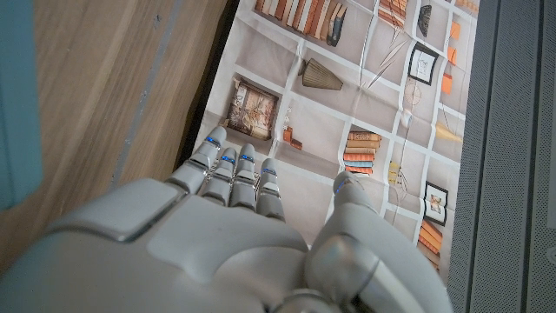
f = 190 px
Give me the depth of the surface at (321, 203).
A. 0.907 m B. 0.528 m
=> B. 0.528 m
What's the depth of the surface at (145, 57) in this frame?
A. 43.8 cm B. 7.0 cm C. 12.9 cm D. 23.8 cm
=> D. 23.8 cm
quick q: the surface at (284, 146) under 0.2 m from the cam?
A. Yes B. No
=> B. No
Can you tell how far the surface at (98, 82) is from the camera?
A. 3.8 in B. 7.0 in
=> B. 7.0 in
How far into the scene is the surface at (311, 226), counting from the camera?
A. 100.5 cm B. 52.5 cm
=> B. 52.5 cm
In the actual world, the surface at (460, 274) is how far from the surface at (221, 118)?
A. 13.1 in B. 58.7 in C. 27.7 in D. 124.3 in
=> B. 58.7 in
